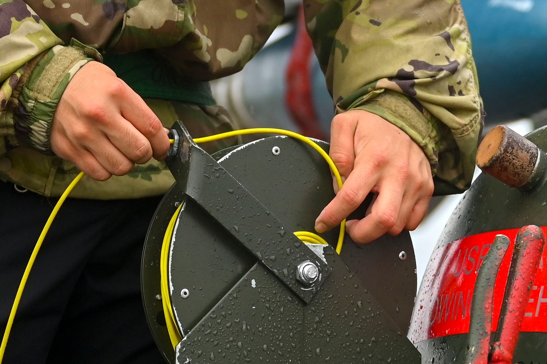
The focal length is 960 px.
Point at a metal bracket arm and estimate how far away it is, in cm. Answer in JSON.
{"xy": [241, 214], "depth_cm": 73.0}
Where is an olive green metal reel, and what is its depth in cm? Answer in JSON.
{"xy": [271, 264], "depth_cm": 72.4}
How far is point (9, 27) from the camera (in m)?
0.712
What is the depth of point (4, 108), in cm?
71.8
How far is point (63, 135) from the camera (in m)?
0.719
